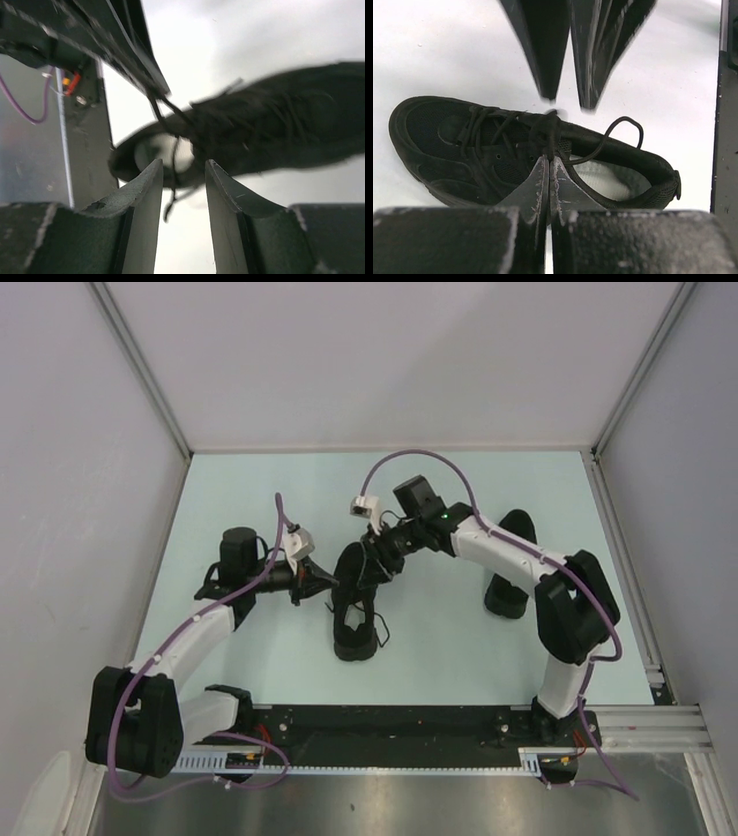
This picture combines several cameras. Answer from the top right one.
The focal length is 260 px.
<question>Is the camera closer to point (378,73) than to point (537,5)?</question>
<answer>no</answer>
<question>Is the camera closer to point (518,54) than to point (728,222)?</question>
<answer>no</answer>
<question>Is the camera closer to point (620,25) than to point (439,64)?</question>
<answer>yes</answer>
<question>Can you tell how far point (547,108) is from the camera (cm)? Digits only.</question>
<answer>33.5</answer>
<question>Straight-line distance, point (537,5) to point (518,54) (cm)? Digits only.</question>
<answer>22.1</answer>
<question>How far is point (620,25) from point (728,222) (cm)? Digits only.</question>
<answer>28.5</answer>
